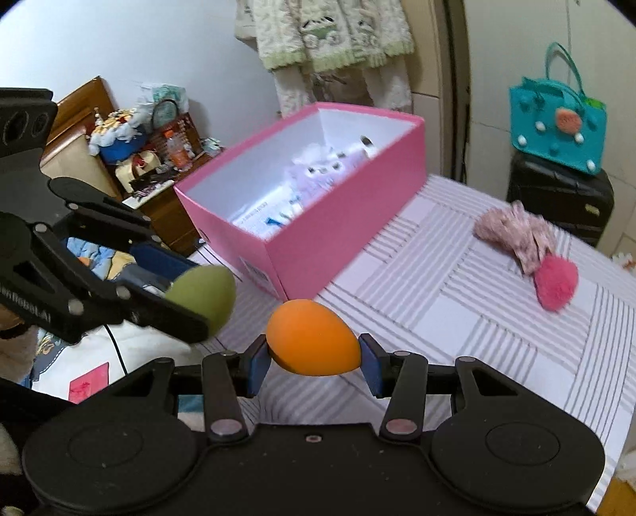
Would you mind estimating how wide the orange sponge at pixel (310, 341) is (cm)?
4 cm
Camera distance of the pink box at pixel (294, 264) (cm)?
27 cm
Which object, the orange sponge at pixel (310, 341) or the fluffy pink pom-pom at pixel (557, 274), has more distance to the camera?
the fluffy pink pom-pom
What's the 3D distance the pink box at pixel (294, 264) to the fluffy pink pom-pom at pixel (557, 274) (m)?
0.27 m
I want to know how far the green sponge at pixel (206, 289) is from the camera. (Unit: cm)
15 cm
